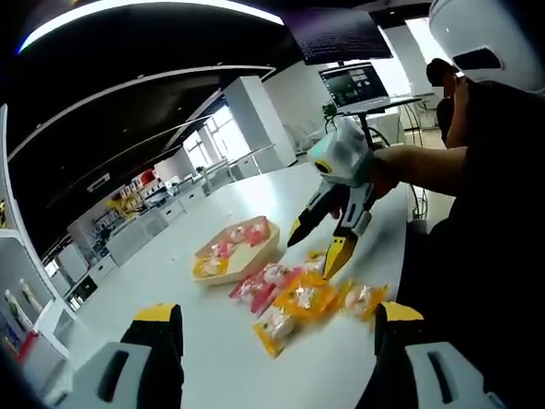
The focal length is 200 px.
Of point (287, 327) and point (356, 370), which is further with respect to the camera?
point (287, 327)

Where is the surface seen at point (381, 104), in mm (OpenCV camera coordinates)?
(444, -418, 635)

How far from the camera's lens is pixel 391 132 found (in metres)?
1.845

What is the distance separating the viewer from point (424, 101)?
109.89 inches

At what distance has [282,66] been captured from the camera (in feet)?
13.481

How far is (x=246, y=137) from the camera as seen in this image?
4.451 metres

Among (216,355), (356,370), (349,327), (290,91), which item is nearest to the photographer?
(356,370)

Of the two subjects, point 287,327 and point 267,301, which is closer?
point 287,327

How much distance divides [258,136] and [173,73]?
2.389 metres

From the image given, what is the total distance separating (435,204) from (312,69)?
4137 mm

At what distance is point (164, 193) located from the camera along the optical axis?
6434 mm

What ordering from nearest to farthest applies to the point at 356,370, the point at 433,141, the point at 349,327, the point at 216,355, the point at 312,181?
the point at 356,370, the point at 349,327, the point at 216,355, the point at 312,181, the point at 433,141

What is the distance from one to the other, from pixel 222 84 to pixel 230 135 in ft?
4.911

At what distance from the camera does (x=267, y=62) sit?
3831mm

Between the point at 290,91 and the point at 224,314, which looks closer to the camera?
the point at 224,314

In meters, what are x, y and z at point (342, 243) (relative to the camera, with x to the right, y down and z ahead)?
(0.084, 0.047, 0.222)

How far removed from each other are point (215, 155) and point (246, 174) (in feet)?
8.514

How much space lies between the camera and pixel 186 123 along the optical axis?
4.806 metres

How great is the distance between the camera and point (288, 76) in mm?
4174

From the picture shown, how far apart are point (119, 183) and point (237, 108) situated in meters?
4.859

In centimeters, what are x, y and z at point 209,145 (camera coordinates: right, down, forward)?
(-188.1, -177.2, 541.5)

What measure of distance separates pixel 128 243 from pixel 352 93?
147.7 centimetres

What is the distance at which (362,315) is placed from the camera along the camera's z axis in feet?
0.516
